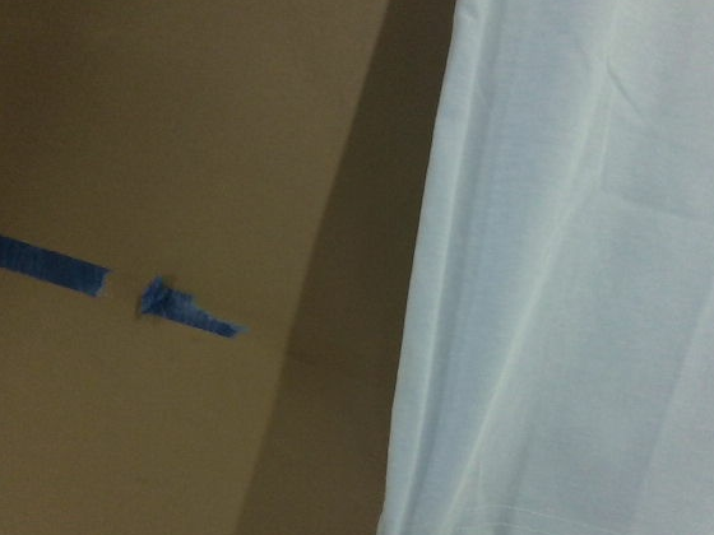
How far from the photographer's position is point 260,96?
0.657 feet

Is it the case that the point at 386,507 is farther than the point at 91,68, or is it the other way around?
the point at 91,68

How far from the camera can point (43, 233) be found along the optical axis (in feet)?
0.63

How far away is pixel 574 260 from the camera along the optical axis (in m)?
0.22

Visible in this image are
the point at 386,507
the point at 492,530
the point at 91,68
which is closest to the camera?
the point at 386,507

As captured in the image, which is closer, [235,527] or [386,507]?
[386,507]

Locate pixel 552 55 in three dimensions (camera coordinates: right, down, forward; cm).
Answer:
(6.8, -7.4, 20.9)

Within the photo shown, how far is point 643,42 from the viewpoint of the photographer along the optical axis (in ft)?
0.72

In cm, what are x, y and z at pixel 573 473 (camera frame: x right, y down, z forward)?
(8.1, 7.8, 22.5)

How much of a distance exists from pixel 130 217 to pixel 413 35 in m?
0.12

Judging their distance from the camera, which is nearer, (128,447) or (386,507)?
(386,507)

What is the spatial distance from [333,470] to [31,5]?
7.30 inches

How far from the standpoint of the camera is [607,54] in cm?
21.5

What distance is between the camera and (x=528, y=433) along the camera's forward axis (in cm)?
22.1

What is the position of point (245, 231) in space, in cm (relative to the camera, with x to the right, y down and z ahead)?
(-3.8, -1.2, 20.1)

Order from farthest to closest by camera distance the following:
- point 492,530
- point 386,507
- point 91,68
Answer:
point 492,530 → point 91,68 → point 386,507

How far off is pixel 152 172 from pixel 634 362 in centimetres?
18.7

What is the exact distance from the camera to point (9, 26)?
18.9 cm

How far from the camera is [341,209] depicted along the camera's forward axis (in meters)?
0.20

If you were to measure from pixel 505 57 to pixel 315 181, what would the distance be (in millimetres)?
78

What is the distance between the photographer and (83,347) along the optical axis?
0.20m

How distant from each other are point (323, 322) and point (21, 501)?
118 mm

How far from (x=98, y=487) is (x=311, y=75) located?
158 mm
